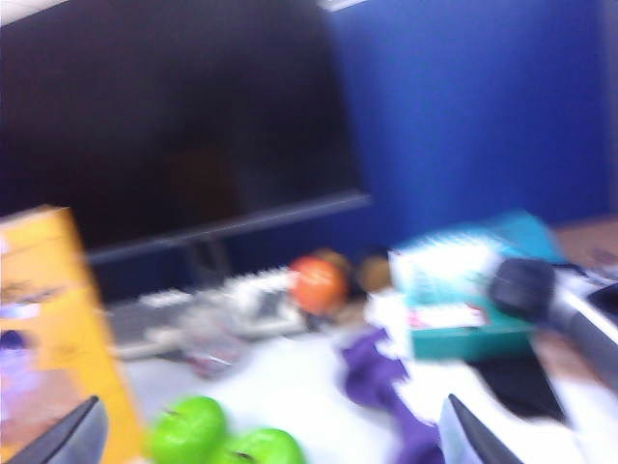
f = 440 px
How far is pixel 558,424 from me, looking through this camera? around 13.0 inches
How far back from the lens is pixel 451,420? around 3.4 inches
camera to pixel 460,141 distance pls around 26.7 inches
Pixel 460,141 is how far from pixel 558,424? around 17.7 inches
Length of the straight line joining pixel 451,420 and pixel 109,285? around 35.4 inches
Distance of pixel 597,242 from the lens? around 24.9 inches
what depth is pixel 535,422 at around 13.4 inches
